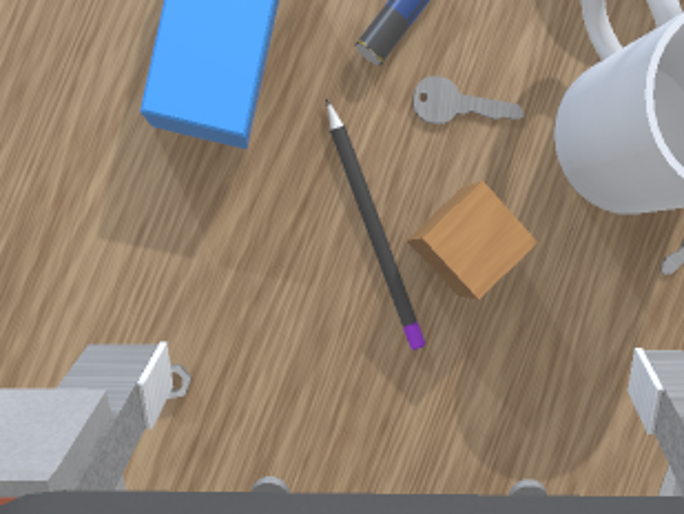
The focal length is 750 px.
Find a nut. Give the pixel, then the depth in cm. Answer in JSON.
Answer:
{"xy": [187, 379], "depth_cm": 32.2}

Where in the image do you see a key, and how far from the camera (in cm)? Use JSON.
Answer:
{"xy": [454, 103], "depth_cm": 33.8}

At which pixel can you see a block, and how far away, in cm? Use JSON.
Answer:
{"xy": [472, 240], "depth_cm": 30.6}

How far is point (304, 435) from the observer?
333mm

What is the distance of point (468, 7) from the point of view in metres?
0.34

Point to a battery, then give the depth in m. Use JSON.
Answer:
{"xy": [401, 9], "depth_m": 0.325}

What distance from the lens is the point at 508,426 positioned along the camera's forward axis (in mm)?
343

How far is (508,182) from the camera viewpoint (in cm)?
34.4

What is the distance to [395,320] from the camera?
1.108ft

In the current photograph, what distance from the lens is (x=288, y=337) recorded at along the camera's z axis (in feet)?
1.09

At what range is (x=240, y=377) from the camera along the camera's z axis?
0.33 meters

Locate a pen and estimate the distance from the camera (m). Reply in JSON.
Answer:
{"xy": [375, 229], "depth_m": 0.330}

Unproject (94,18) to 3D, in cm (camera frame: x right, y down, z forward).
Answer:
(-10.3, -9.8, 32.6)

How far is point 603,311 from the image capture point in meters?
0.35
